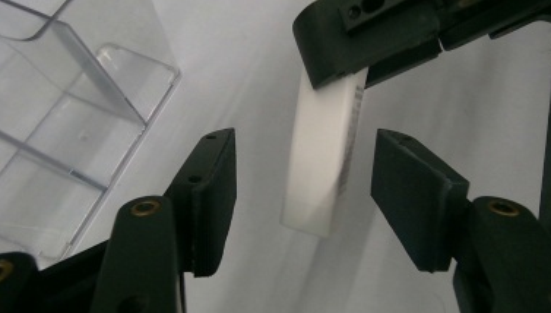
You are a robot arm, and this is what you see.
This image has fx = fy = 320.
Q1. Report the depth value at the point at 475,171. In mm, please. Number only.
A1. 187

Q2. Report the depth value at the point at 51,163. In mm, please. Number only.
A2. 181

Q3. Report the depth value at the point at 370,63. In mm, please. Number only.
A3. 95

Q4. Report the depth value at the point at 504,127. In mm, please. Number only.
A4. 197

